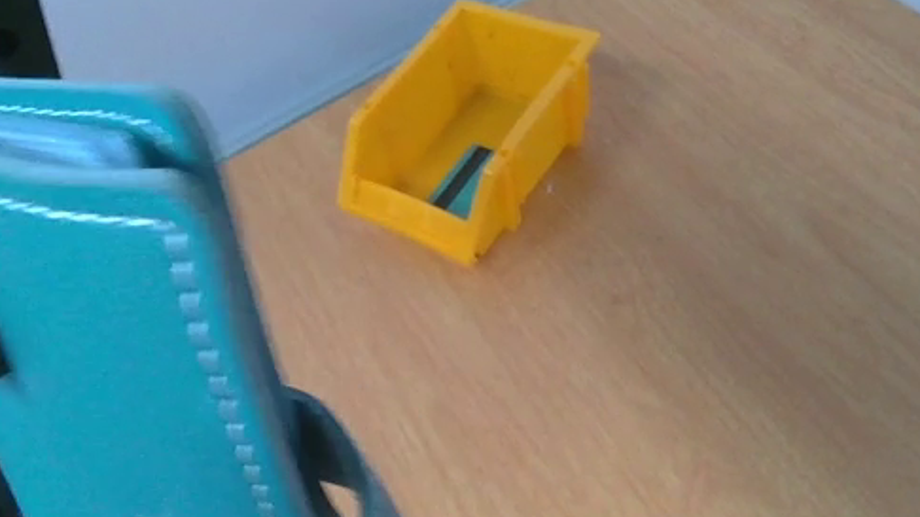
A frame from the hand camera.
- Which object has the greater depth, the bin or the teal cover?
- the bin
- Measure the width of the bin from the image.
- 13.0 centimetres
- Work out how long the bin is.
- 18.8 centimetres
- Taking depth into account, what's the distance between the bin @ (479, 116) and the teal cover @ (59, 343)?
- 56.2 centimetres
